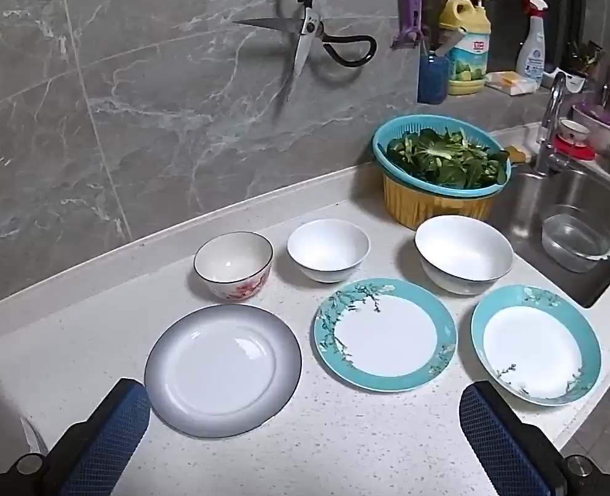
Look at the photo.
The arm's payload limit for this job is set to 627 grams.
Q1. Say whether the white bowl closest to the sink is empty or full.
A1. Empty

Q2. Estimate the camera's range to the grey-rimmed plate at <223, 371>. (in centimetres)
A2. Looks like 51.4 cm.

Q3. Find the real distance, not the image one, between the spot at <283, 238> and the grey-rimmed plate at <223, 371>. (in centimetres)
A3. The distance is about 31.8 cm.

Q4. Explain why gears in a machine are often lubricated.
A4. Lubrication reduces friction and wear between the gear teeth and helps carry away heat.

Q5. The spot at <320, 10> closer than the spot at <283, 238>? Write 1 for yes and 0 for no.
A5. 1

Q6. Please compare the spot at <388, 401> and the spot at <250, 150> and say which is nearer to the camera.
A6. the spot at <388, 401>

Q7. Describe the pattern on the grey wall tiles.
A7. White marble-like veins

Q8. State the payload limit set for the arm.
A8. 627 grams

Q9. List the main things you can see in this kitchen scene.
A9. There are plates, bowls, a basket of leafy greens, scissors, a sink with a faucet, and cleaning bottles.

